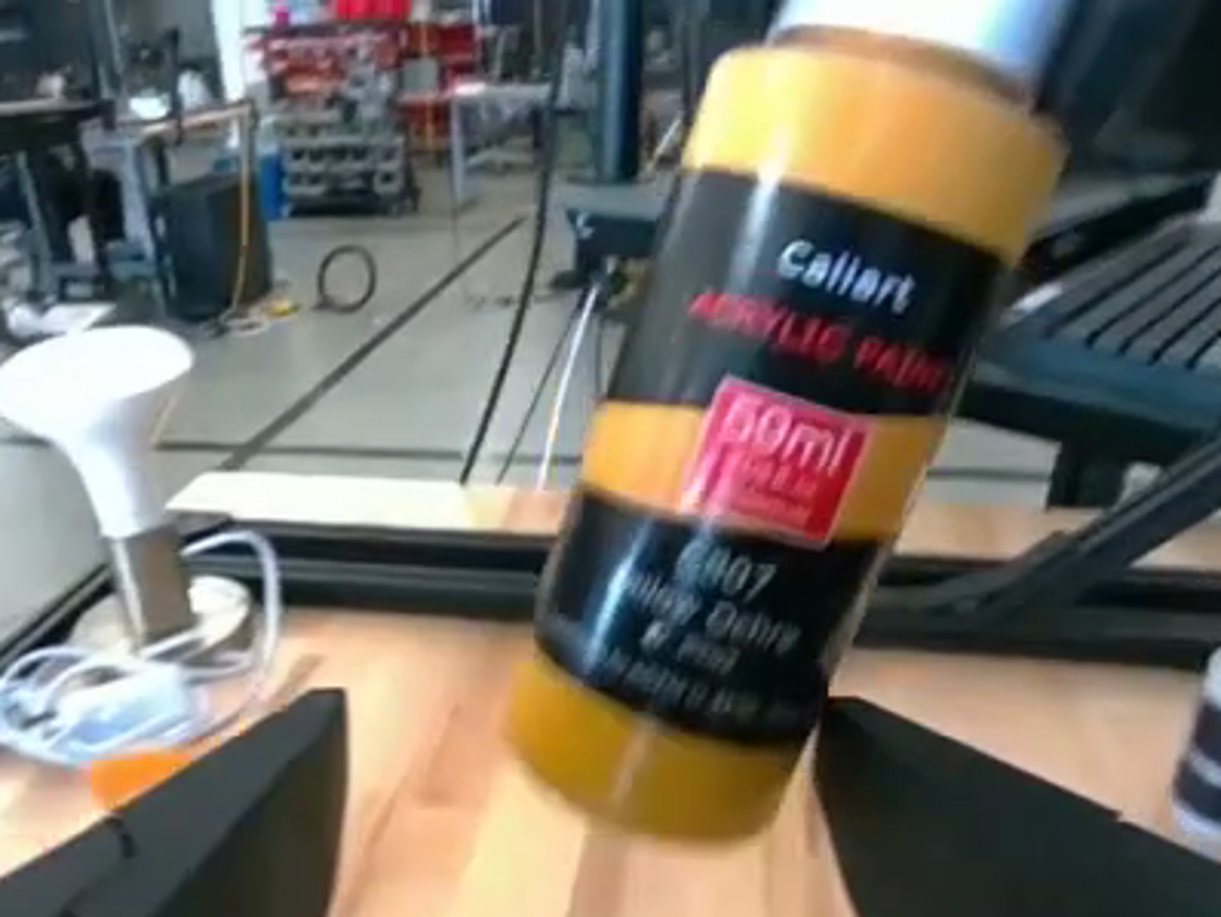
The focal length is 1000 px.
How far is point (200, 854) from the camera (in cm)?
6.9
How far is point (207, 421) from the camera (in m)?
3.38
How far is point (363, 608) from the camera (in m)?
0.58
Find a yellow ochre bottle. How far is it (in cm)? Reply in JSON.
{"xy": [875, 154], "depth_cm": 8.3}
